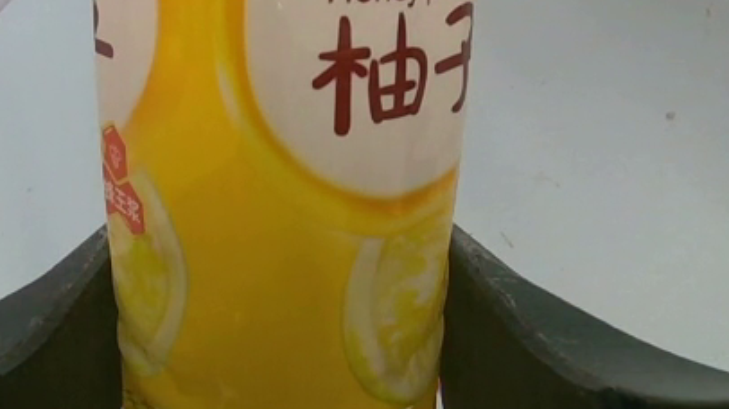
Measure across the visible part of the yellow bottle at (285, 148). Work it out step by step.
Real size ≈ 5.0 cm
Opposite edges: (103, 148), (458, 148)
Size in the image = 458 - 103 = 355 px
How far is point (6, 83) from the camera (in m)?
0.677
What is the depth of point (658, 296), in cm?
34.0
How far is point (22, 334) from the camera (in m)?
0.088
